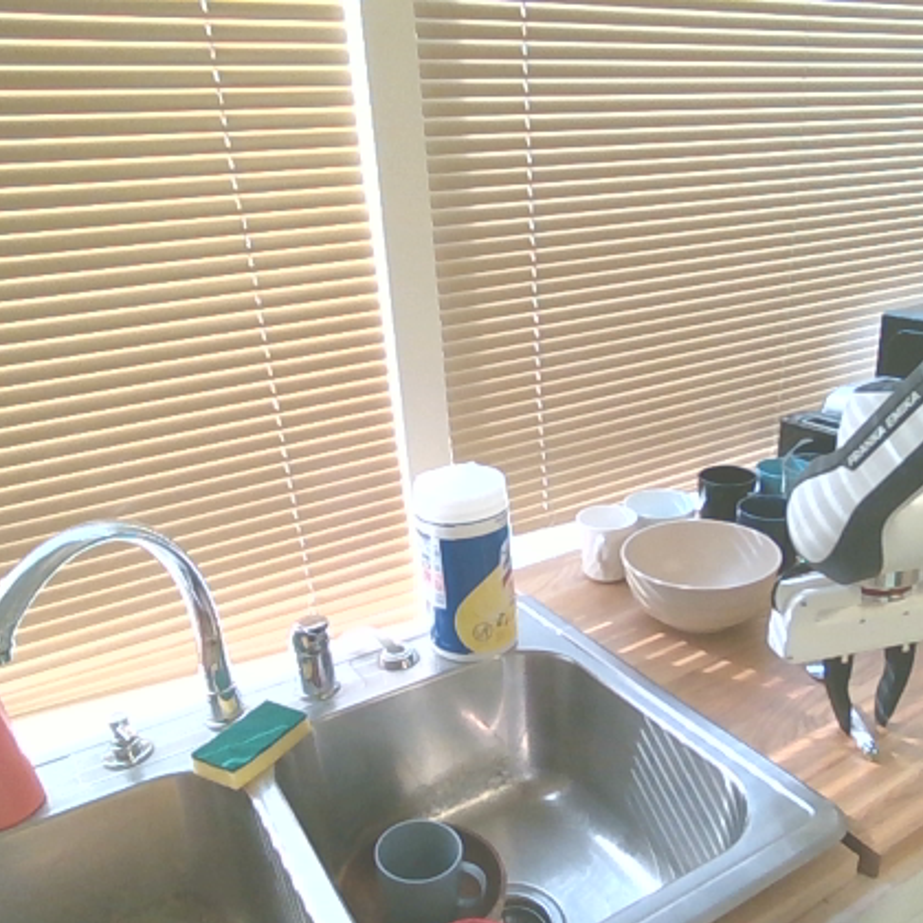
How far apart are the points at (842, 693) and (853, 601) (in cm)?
10.3
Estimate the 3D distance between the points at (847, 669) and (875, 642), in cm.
3.7
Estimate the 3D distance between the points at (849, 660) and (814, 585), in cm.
9.3
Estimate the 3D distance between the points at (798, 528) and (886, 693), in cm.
29.6
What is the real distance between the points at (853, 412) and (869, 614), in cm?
19.5
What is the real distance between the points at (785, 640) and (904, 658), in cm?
13.5
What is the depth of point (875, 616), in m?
0.808
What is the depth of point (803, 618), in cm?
79.4
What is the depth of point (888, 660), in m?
0.853
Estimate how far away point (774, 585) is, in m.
0.794
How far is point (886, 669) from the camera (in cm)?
86.0
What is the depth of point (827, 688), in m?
0.857
